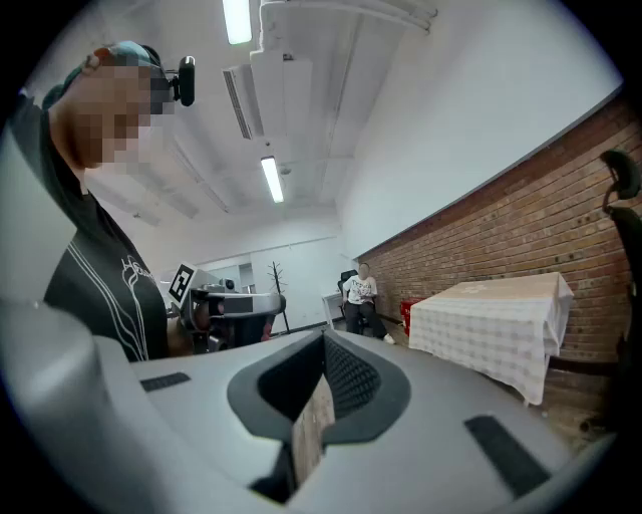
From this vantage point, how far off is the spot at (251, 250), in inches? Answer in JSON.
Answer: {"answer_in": 146.3}
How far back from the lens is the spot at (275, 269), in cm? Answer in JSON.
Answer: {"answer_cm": 353.4}
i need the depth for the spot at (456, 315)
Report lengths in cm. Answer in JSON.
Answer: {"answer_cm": 59.2}
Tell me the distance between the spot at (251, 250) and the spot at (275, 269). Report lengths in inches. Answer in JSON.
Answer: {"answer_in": 34.7}
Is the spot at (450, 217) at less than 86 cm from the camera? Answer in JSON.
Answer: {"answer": false}
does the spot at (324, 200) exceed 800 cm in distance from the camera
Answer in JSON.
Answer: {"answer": false}
